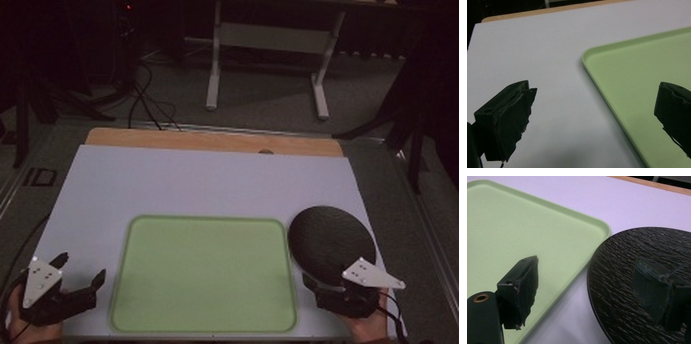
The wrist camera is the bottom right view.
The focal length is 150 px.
From the camera's viewpoint, the farther of point [514, 218] and the plate at [649, 245] is point [514, 218].
In terms of distance to the camera, between point [658, 294] and point [605, 236] the larger belongs to point [605, 236].
A string stretched from the plate at [649, 245] to point [605, 236] would measure 6.8 cm.
In terms of distance to the camera, between point [643, 235] and point [529, 190] the larger belongs to point [529, 190].
The range from the camera to point [678, 191] is 41.9 cm.
Going straight from point [592, 187] to point [643, 235] covers 22.9 cm.
In camera coordinates, point [592, 187] has a depth of 38.7 cm.
Measured in 3D, the distance from point [678, 191] to point [514, 218] is 42.4 cm.
